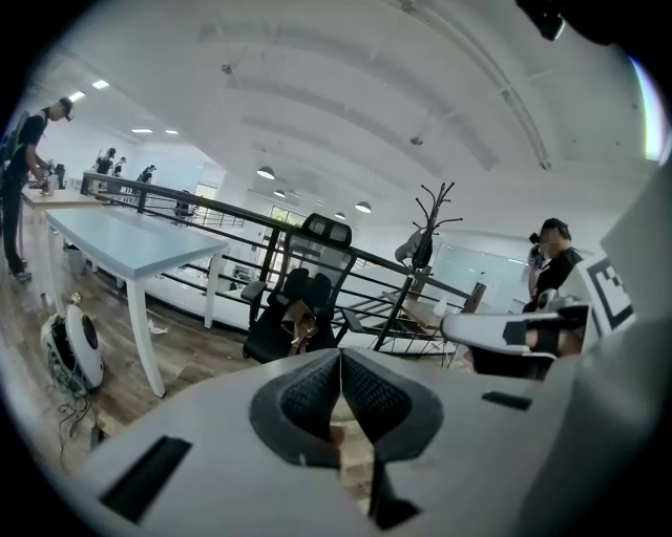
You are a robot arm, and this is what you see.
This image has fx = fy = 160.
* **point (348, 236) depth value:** 1.094 m
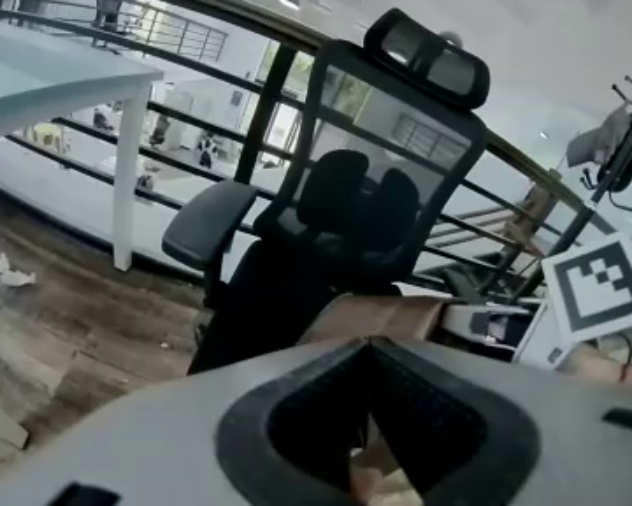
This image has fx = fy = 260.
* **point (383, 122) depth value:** 0.591 m
